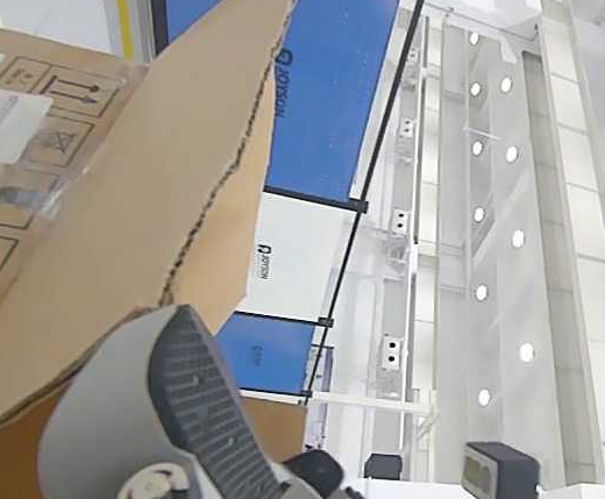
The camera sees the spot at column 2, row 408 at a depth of 6.6 inches.
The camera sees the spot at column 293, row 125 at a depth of 121.5 inches.
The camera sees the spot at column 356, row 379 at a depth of 264.5 inches.
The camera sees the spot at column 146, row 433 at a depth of 3.9 inches.
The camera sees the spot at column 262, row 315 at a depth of 171.7 inches.
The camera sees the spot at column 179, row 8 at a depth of 107.3 inches.
